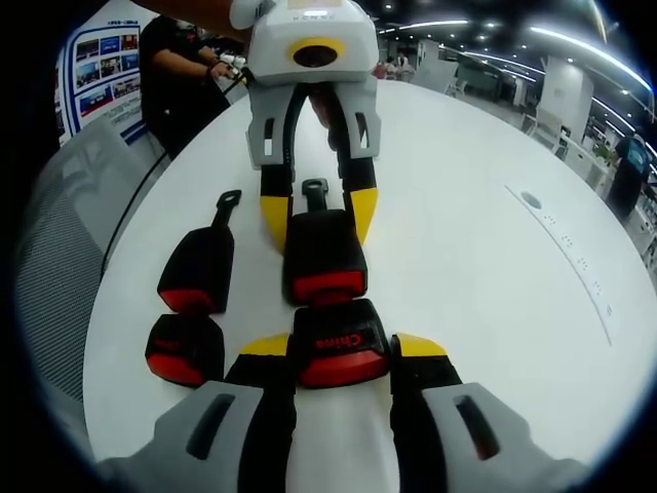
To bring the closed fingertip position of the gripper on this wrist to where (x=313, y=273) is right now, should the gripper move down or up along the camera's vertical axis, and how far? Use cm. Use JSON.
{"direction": "up", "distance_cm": 4.5}

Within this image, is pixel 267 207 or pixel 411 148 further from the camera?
pixel 411 148

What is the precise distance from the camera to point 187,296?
0.116 meters

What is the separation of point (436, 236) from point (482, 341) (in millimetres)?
99

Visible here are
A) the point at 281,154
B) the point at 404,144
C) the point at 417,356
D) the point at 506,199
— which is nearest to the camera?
the point at 417,356

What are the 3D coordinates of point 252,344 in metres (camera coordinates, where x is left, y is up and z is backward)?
(0.039, -0.048, -0.090)

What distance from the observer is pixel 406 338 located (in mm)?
98

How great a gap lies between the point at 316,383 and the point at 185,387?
9.3cm

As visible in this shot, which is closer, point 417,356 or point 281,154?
point 417,356

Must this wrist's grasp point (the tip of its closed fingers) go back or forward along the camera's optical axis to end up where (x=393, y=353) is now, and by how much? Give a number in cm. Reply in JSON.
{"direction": "back", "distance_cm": 3.1}

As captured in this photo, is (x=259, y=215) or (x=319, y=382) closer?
(x=319, y=382)

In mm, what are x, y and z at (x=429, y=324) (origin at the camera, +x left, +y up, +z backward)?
(-63, -53, -128)

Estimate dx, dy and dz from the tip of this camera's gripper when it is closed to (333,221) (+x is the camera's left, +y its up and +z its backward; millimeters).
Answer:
(5, 78, -29)

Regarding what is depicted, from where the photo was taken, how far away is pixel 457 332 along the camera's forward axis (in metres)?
0.121

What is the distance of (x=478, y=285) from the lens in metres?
0.142

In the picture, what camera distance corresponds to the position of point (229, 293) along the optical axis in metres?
0.149

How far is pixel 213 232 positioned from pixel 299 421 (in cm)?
14.8

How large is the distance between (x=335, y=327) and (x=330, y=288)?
0.026 meters

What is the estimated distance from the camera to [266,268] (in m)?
0.166

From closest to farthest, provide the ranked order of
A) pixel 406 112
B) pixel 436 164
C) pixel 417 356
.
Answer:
pixel 417 356, pixel 436 164, pixel 406 112

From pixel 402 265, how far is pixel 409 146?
0.747 ft

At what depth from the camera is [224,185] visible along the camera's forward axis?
25.5 centimetres

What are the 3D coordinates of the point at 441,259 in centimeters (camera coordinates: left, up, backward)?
(-8.7, -1.3, -16.1)

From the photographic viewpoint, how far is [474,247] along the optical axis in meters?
0.166

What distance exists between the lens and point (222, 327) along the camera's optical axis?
0.428ft

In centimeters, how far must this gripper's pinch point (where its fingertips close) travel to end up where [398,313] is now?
4.3

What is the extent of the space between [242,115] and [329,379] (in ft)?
2.308
